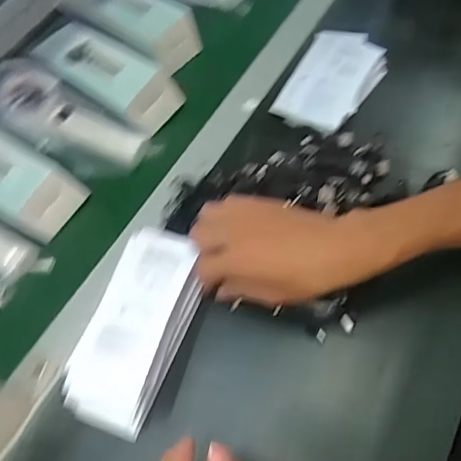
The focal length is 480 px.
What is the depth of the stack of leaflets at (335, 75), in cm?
52.4
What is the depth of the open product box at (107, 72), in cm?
52.6
